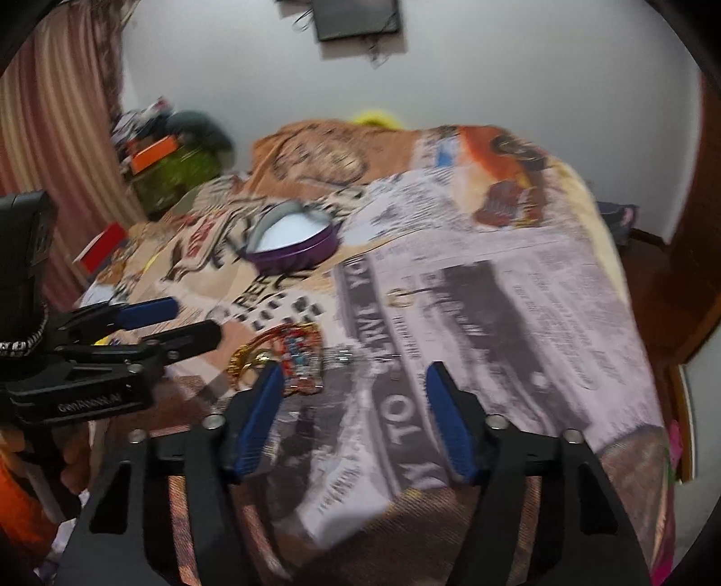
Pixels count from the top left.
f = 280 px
1. Report the depth value at the spot at (306, 186).
(1) 0.904 m
(2) 0.539 m
2
2. What's the range from the camera to the spot at (548, 438)?
(1) 0.008 m
(2) 0.062 m
(3) 0.016 m
(4) 0.031 m
2
3. Estimate the camera's range to the spot at (196, 95).
(1) 0.115 m
(2) 0.551 m
(3) 0.252 m
(4) 1.203 m
4
4. Depth reading at the spot at (323, 445)?
(1) 0.123 m
(2) 0.061 m
1
5. Taking depth into account, what's the distance between the spot at (306, 186) and the spot at (196, 95)?
(1) 2.923 m
(2) 10.747 m
(3) 1.525 m
(4) 5.605 m
3
